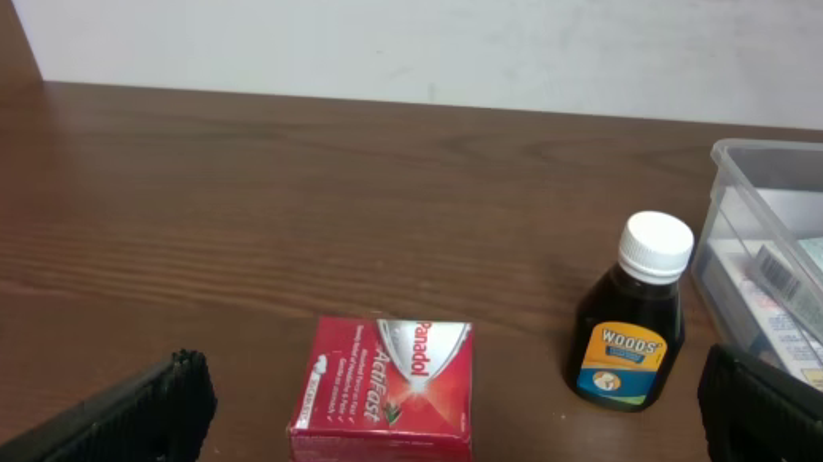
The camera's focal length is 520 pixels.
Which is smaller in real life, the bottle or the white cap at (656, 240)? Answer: the white cap
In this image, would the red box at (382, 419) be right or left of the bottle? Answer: left
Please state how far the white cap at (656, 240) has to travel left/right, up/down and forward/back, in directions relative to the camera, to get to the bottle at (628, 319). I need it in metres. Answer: left: 0.007 m, down: 0.039 m, forward: 0.017 m
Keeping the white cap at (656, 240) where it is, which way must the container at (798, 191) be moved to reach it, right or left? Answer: left
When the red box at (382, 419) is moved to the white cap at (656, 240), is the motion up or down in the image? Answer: up
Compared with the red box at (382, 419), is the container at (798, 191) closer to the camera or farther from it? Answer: farther
